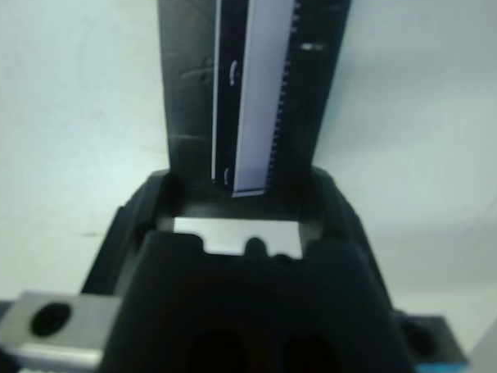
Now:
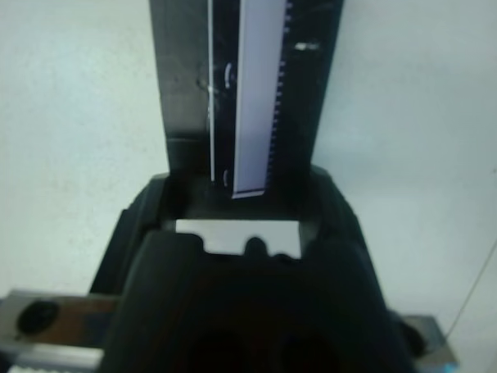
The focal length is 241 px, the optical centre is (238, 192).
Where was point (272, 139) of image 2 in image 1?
moved
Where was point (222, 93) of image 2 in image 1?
moved
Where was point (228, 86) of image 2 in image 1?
moved
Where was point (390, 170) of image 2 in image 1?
out of view
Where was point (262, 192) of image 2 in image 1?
moved
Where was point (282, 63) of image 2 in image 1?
moved
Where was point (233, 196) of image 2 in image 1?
moved
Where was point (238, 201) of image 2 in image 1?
moved
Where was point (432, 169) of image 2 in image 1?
out of view
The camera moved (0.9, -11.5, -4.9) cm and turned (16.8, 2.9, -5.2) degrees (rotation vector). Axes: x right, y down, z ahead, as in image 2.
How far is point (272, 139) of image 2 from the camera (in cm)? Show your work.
Same point in image 1: it moved, so can't triangulate
Depth ≈ 9.0 cm
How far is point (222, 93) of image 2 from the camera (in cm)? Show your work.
Same point in image 1: it moved, so can't triangulate
Depth ≈ 8.1 cm
